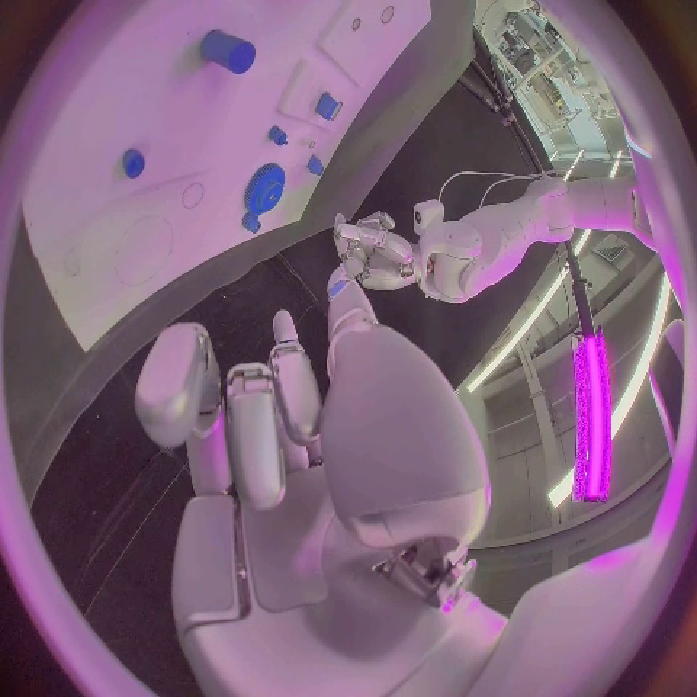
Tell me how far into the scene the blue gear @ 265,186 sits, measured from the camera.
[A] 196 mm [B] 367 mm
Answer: A
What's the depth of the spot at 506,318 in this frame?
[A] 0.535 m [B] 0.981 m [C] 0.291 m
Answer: B
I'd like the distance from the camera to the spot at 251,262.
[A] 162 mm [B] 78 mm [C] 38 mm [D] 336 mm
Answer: D
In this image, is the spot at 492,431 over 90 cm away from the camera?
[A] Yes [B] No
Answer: A
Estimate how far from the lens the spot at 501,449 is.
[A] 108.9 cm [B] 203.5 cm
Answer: B
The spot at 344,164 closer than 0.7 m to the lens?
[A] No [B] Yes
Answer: B
